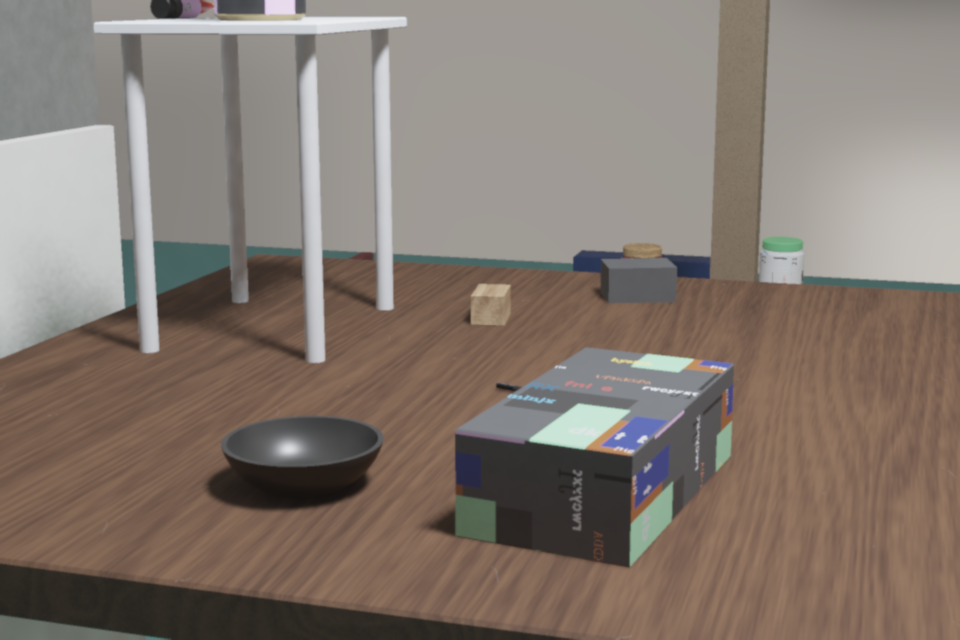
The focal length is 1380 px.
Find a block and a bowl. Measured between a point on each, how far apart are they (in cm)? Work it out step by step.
Block: at (638, 280), depth ~ 118.4 cm
Bowl: at (302, 449), depth ~ 77.7 cm
Difference in the image plane ~ 25.9 cm
Depth difference = 118.4 - 77.7 = 40.7 cm
Straight-line distance = sqrt(difference in the image plane**2 + depth difference**2) = sqrt(25.9**2 + 40.7**2) = 48.2 cm
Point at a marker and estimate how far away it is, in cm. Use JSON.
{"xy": [179, 8], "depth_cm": 106.1}
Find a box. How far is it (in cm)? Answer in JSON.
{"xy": [594, 454], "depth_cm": 63.6}
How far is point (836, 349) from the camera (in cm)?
103.2
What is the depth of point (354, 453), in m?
0.767
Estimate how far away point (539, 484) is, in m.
0.652
